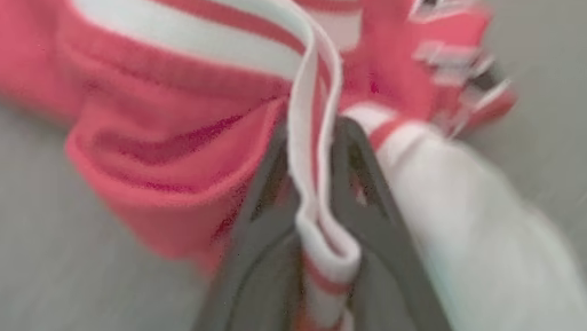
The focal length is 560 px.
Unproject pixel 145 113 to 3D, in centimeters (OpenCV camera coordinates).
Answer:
(-3.1, -1.1, 11.9)

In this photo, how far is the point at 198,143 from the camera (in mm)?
122

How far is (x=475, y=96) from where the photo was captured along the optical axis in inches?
6.48

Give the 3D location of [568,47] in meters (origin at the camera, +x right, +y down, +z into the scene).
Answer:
(0.126, -0.054, 0.246)

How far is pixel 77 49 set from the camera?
4.72 inches

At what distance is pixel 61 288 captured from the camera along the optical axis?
0.437 ft

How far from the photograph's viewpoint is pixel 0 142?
0.153m

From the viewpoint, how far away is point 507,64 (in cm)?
22.6

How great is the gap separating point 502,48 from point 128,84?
0.174m

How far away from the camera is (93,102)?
0.123 metres

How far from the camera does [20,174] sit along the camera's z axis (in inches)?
5.83

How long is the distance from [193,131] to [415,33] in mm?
78

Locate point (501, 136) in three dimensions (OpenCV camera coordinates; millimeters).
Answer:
(75, -10, 198)

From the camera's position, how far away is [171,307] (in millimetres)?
136
